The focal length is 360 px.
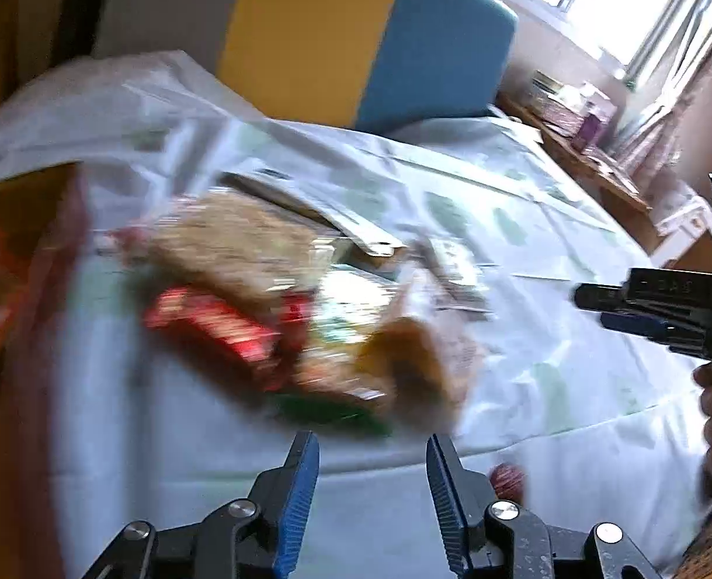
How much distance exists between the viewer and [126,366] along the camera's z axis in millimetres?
159

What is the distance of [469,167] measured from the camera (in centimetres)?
47.4

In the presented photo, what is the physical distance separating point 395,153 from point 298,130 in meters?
0.119

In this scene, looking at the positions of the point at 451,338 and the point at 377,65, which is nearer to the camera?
the point at 451,338

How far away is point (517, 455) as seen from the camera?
0.190 meters

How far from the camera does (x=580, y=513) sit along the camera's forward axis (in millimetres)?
171

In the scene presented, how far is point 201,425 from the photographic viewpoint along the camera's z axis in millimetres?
149

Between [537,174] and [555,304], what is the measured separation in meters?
0.528

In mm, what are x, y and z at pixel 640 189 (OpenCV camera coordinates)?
(1289, -532, 1231)

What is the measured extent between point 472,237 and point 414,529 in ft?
0.900

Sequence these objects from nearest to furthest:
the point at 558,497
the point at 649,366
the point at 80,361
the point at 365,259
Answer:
1. the point at 80,361
2. the point at 558,497
3. the point at 365,259
4. the point at 649,366

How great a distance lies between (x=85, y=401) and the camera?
13.6cm

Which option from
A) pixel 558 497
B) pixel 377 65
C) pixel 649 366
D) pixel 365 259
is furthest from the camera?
pixel 377 65

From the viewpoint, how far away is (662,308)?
0.136 m

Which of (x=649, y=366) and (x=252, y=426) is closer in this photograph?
(x=252, y=426)

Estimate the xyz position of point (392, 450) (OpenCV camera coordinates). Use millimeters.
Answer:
(19, 82, 170)

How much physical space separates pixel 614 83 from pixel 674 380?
5.051ft

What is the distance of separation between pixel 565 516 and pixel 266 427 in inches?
7.63

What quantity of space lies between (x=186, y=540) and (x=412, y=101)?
1012 mm

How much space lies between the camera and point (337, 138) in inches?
15.50

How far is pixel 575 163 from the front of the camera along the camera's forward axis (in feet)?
2.784

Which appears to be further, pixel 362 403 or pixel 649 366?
pixel 649 366

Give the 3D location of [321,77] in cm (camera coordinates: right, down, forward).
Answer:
(-9.1, -54.4, 79.7)
